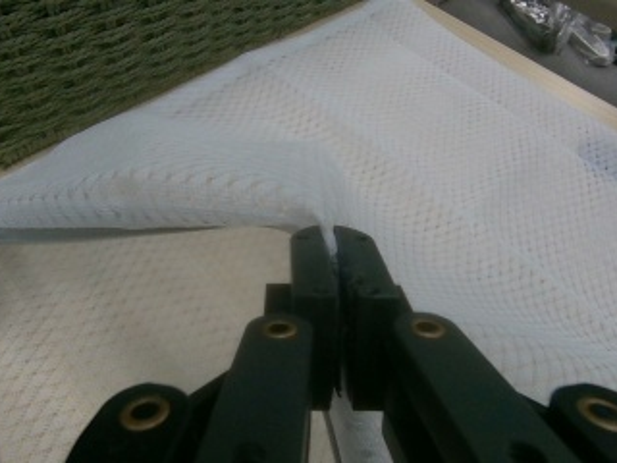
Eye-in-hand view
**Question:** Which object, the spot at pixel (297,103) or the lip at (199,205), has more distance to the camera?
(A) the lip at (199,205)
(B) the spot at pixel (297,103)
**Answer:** (B) the spot at pixel (297,103)

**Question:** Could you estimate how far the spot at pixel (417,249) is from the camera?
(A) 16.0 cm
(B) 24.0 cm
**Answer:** (B) 24.0 cm

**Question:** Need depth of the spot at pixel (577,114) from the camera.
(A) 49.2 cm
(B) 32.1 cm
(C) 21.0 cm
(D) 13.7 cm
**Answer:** (B) 32.1 cm

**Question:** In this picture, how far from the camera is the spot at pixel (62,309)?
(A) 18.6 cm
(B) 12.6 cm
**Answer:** (A) 18.6 cm

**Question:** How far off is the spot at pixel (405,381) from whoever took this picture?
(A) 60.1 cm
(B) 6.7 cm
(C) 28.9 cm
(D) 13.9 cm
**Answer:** (B) 6.7 cm

